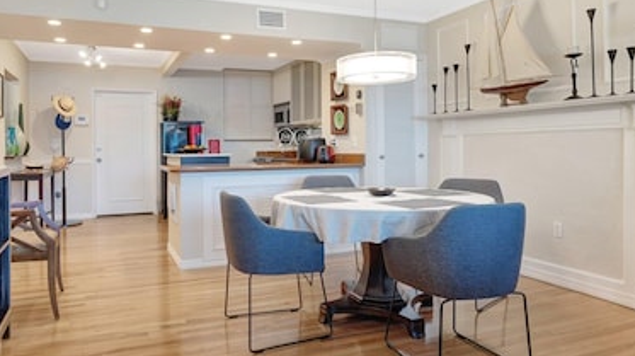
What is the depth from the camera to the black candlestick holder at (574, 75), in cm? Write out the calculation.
Opposite edges: (573, 51), (573, 99)
Real size parallel to the image plane ≈ 33.0 cm
Apparent size = 99 - 51 = 48 px
Focal length ≈ 450 px
Distance = focal length * real size / apparent size = 450 * 33.0 / 48 = 309.4 cm
